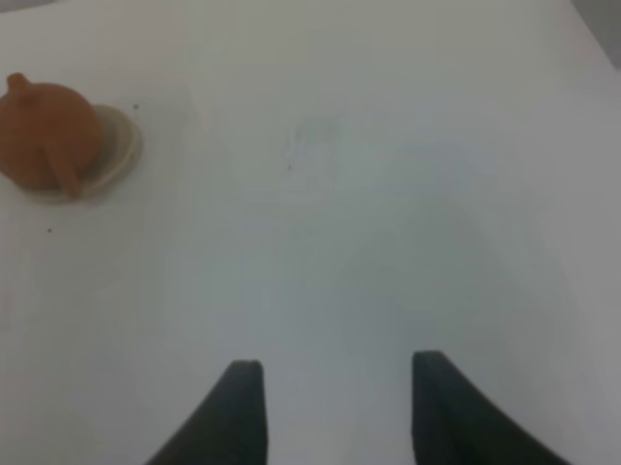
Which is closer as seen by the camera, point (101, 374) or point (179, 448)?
point (179, 448)

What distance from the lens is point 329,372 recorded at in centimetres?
37.5

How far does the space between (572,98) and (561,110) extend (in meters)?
0.019

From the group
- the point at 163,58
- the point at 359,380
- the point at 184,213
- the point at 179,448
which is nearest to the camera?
the point at 179,448

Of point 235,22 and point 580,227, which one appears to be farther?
point 235,22

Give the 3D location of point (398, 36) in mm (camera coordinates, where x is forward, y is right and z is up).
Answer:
(581, 84, 193)

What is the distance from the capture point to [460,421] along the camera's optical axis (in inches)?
3.47

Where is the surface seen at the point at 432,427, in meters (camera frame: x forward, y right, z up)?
(0.101, 0.020, -0.033)

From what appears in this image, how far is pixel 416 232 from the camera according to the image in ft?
1.428

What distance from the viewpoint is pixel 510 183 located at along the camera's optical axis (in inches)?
17.87

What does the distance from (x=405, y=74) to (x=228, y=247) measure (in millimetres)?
239

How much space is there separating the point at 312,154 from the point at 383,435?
0.788 feet

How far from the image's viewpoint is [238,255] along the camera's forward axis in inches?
17.36

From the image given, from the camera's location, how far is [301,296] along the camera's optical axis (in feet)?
1.353

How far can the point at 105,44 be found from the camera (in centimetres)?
62.7

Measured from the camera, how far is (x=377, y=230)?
0.441 meters

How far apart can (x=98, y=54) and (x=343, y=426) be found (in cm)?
46.5

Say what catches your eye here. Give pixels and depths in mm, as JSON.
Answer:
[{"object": "coaster", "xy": [118, 147], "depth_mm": 519}]
